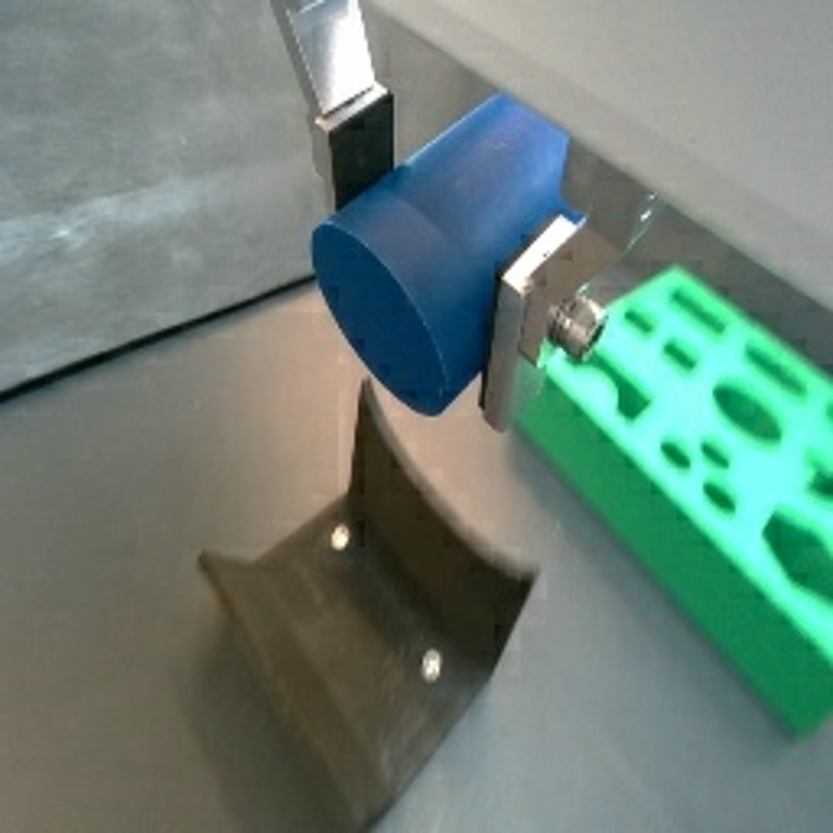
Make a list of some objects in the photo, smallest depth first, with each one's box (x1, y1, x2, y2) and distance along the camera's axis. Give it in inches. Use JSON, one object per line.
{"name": "black curved holder", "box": [202, 381, 534, 830], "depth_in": 10.8}
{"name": "green block with holes", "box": [517, 267, 833, 732], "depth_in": 13.8}

